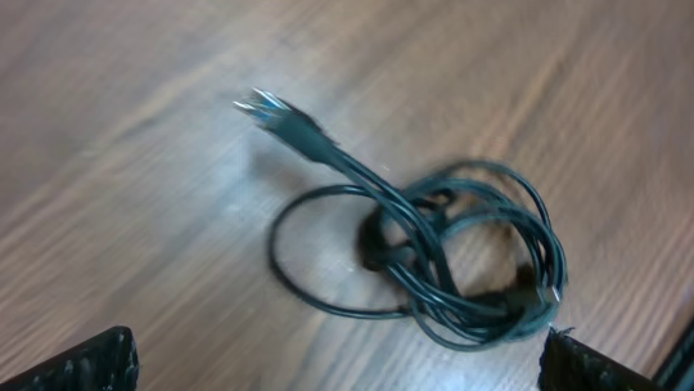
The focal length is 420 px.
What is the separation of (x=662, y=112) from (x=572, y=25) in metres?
0.10

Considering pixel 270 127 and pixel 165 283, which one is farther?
pixel 165 283

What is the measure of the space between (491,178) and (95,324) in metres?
0.26

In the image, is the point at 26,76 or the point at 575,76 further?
the point at 575,76

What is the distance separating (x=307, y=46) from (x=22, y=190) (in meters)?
0.19

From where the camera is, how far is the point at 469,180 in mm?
267

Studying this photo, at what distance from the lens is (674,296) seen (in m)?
0.30

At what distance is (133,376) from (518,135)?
0.27 metres

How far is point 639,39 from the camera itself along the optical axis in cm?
32.1

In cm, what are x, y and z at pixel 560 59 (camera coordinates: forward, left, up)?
(30.7, -15.7, 9.9)

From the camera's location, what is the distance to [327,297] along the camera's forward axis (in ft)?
0.84

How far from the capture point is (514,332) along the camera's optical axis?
0.24 meters

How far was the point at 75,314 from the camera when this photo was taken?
0.23 metres

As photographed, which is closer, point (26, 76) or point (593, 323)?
point (26, 76)

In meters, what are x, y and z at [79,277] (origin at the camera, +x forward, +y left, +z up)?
(0.234, 0.152, -0.046)

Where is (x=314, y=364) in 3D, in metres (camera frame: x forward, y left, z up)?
(0.251, 0.020, -0.103)

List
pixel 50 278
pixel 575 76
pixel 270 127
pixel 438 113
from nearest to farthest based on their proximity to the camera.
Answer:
1. pixel 270 127
2. pixel 50 278
3. pixel 438 113
4. pixel 575 76

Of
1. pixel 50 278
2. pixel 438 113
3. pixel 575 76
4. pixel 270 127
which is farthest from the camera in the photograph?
pixel 575 76

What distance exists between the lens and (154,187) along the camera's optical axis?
247 millimetres

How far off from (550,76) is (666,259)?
15.8 centimetres

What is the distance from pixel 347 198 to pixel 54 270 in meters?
0.17

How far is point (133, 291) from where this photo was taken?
23.8cm

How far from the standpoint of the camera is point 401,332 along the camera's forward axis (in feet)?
0.86
